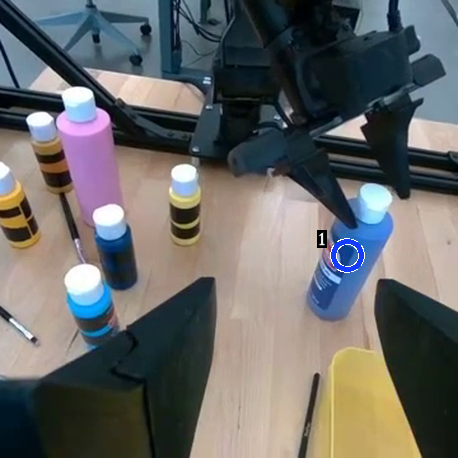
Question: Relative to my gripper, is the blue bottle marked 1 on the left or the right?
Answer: right

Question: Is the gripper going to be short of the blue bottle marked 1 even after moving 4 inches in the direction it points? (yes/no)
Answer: yes

